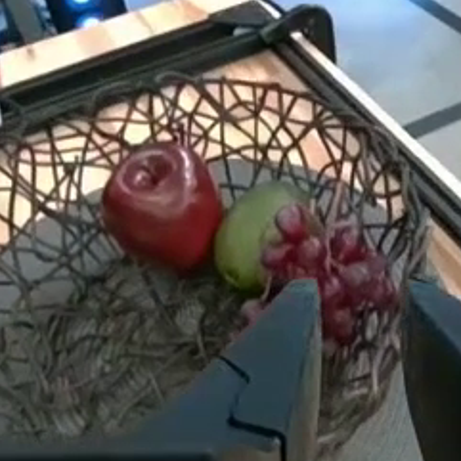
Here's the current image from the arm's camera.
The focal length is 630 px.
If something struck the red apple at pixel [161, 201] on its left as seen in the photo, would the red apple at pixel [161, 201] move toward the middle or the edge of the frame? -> The middle.
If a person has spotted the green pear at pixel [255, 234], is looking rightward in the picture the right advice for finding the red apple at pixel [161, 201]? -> No.
